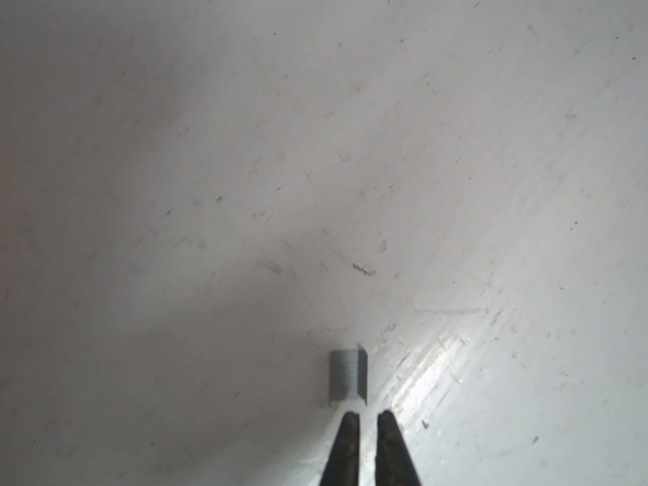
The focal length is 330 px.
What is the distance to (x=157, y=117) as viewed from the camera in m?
0.113

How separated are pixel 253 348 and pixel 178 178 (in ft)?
0.188

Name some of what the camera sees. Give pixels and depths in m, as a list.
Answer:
- small grey metal staple strip (347,377): 0.116 m

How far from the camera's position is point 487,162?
0.120 m

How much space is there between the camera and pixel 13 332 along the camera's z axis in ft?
0.362

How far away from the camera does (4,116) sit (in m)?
0.111

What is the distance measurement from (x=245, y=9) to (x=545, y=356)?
0.535 feet

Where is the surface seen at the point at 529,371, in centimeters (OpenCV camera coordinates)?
(8.1, 4.7, 12.0)

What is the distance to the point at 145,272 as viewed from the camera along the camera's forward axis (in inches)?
4.44

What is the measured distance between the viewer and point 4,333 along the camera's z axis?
110mm

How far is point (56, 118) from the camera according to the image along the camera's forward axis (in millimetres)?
112

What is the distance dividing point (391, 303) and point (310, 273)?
1.21 inches

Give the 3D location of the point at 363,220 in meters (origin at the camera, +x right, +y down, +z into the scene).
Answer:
(0.015, -0.008, 0.117)

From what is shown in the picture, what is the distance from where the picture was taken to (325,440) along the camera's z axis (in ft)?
0.380

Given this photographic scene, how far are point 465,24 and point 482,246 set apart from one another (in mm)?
81
